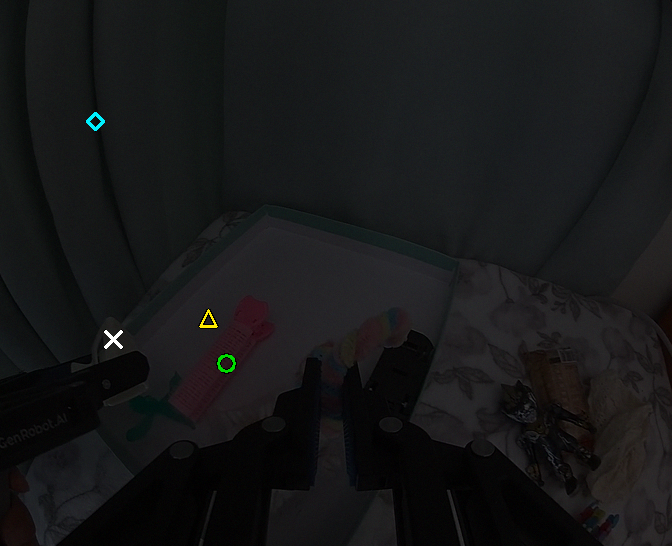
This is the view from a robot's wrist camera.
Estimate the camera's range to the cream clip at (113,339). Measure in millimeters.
around 145 mm
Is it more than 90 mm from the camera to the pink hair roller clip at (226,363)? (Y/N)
Y
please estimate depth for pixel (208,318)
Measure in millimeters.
around 253 mm
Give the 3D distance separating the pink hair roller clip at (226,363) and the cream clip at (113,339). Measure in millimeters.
around 82 mm
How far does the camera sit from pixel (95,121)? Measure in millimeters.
around 161 mm
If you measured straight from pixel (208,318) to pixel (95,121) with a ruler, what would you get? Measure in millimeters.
around 208 mm
